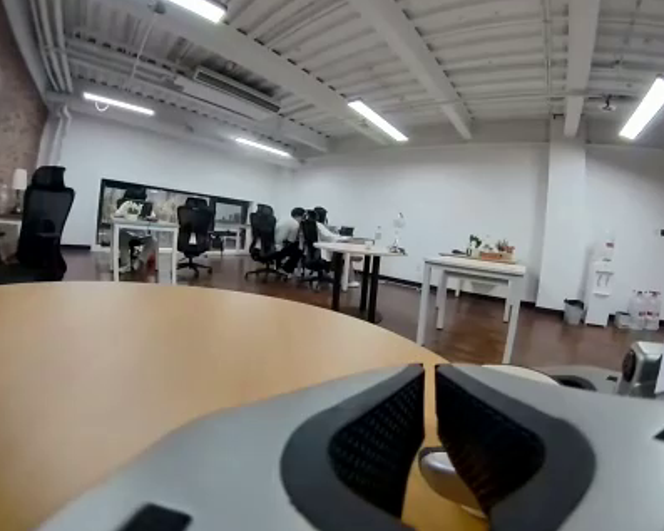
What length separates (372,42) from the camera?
1.94 m

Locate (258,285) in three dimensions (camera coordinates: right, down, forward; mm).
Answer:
(-901, 246, 3194)

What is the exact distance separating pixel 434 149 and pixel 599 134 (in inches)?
97.68

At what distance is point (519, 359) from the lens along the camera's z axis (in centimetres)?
153.4

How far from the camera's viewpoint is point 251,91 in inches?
118.92

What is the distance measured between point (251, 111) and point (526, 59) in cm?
352.4

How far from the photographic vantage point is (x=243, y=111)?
336.8cm

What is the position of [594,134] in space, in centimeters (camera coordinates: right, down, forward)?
(332.5, -173.7, 185.4)

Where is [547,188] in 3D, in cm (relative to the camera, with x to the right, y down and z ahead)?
(282.1, -102.6, 244.4)

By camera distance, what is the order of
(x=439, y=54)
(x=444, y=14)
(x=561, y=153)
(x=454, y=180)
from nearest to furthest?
1. (x=444, y=14)
2. (x=439, y=54)
3. (x=561, y=153)
4. (x=454, y=180)

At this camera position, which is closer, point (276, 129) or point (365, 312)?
point (365, 312)

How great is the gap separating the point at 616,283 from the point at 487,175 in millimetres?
2390

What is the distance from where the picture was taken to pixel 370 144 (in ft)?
13.44

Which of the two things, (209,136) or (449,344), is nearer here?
(449,344)

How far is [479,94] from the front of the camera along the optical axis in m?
2.31

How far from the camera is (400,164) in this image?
378.6 centimetres

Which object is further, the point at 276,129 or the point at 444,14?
the point at 276,129

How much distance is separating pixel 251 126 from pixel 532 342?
511.7 centimetres

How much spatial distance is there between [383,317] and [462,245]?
1799mm

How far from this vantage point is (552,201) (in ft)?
7.69

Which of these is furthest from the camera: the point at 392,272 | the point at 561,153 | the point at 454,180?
the point at 392,272

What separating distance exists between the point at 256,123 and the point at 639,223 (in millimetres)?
5998

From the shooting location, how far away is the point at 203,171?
14.031ft
